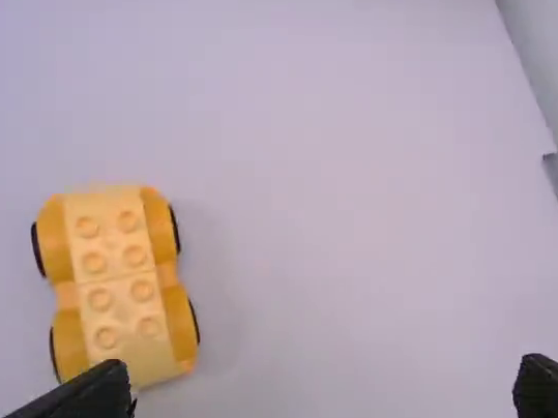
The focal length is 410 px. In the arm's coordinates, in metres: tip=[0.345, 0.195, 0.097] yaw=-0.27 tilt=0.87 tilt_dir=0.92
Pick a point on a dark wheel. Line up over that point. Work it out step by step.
Dark wheel: pixel (34, 231)
Where the gripper would land: (221, 377)
Gap right in the picture ≈ -0.091 m
Gap up in the picture ≈ 0.061 m
Picture right, in the arm's axes = (cos(yaw), sin(yaw)) = (cos(-0.27), sin(-0.27)) = (0.964, -0.267)
Picture up, in the arm's axes = (-sin(yaw), cos(yaw)) = (0.267, 0.964)
Move = gap right × picture right + gap up × picture up = -0.091 × (0.964, -0.267) + 0.061 × (0.267, 0.964) = (-0.071, 0.083) m
Target = tip + move = (0.345, 0.195) + (-0.071, 0.083) = (0.274, 0.278) m
Distance to move = √((-0.071)² + 0.083²) = 0.109 m
Lined up already (within 0.02 m)? 0.109 ≥ 0.02, so no
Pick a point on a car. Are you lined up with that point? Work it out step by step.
Car: pixel (106, 242)
Where the gripper would land: (221, 377)
Gap right in the picture ≈ -0.060 m
Gap up in the picture ≈ 0.056 m
Picture right, in the arm's axes = (cos(yaw), sin(yaw)) = (cos(-0.27), sin(-0.27)) = (0.964, -0.267)
Picture up, in the arm's axes = (-sin(yaw), cos(yaw)) = (0.267, 0.964)
Move = gap right × picture right + gap up × picture up = -0.060 × (0.964, -0.267) + 0.056 × (0.267, 0.964) = (-0.043, 0.070) m
Target = tip + move = (0.345, 0.195) + (-0.043, 0.070) = (0.302, 0.265) m
Distance to move = √((-0.043)² + 0.070²) = 0.082 m
Lined up (within 0.02 m)? 0.082 ≥ 0.02, so no
